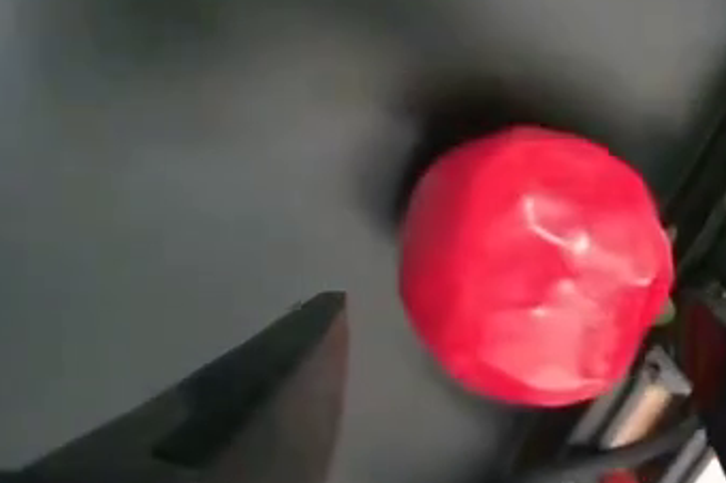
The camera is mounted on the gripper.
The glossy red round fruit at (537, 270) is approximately 6.7 cm in width.
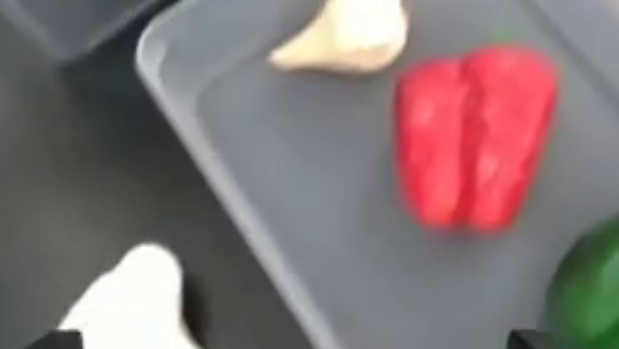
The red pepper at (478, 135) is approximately 5.8 cm in width.
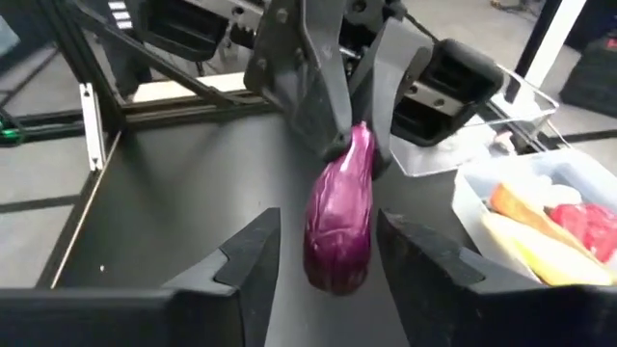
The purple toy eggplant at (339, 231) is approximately 2.0 cm in width.
